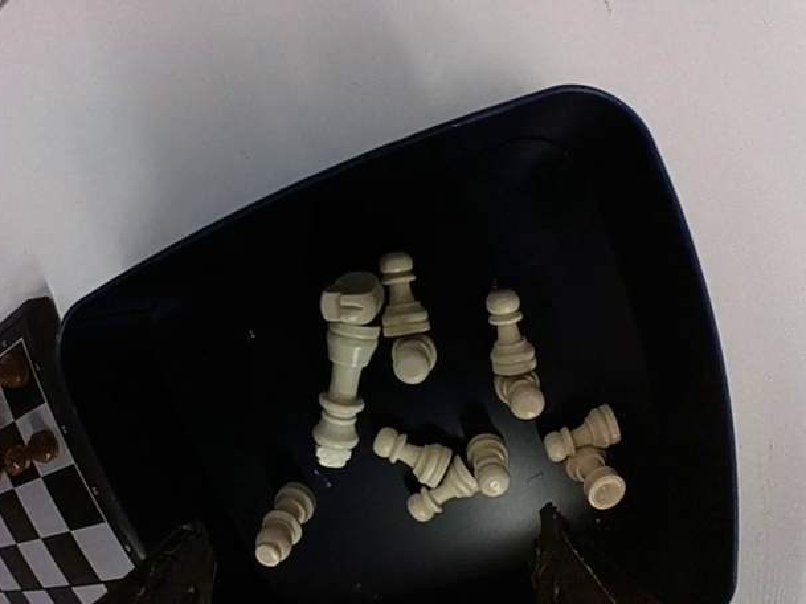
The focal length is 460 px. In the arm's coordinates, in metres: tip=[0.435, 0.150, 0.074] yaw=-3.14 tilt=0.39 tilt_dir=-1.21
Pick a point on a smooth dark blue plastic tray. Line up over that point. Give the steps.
Smooth dark blue plastic tray: at (539, 195)
Going straight down, the gripper lands at: (395, 446)
Error right in the image ≈ 0.051 m
Error up in the image ≈ 0.089 m
Image right, in the arm's axes = (cos(yaw), sin(yaw)) = (cos(-3.14), sin(-3.14)) = (-1.000, -0.002)
Image up, in the arm's axes = (-sin(yaw), cos(yaw)) = (0.002, -1.000)
Move = error right × image right + error up × image up = 0.051 × (-1.000, -0.002) + 0.089 × (0.002, -1.000) = (-0.051, -0.089) m
Target = tip + move = (0.435, 0.150) + (-0.051, -0.089) = (0.384, 0.061) m
Length of the move = √((-0.051)² + (-0.089)²) = 0.103 m
Lined up before moving (within 0.02 m)? 0.103 ≥ 0.02, so no
